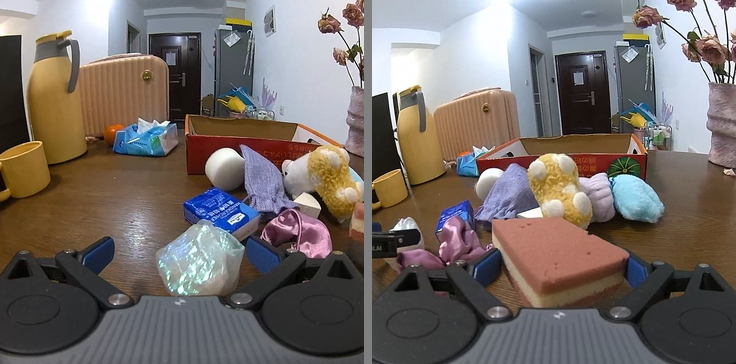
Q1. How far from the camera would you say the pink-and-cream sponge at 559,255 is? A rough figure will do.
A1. Roughly 105mm.

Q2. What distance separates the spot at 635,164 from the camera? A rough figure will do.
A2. Roughly 328mm.

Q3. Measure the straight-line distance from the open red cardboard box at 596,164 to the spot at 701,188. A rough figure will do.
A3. Roughly 223mm.

